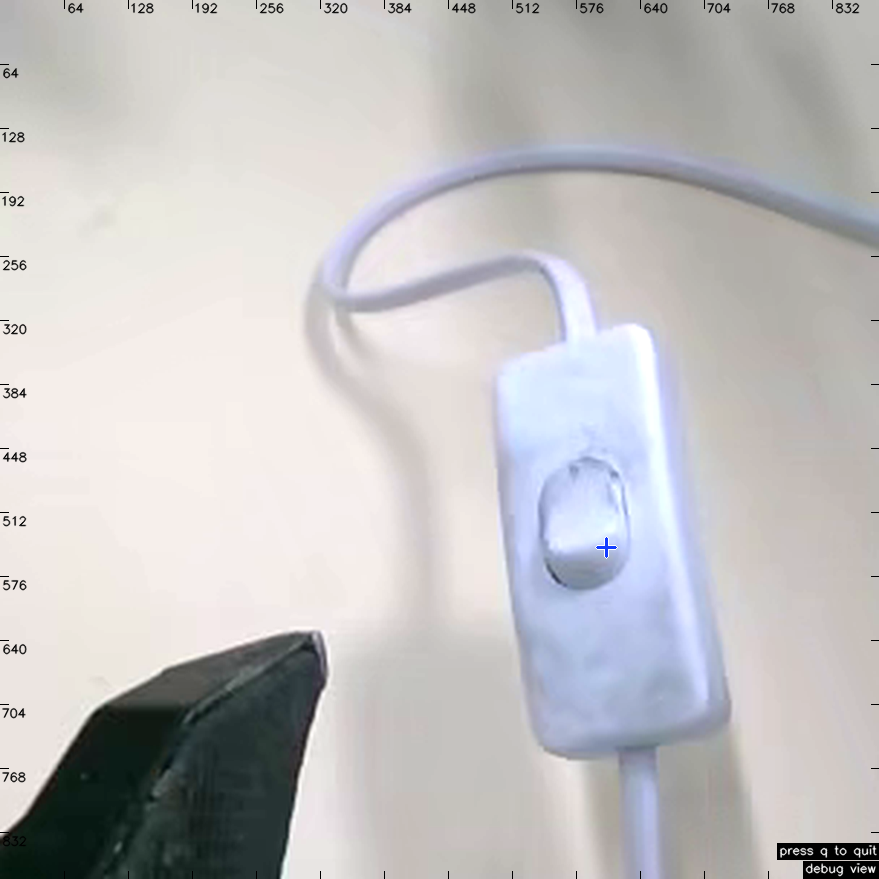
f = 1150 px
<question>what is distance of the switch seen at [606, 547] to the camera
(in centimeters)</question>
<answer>14.7</answer>
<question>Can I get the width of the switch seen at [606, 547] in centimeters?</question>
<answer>1.2</answer>
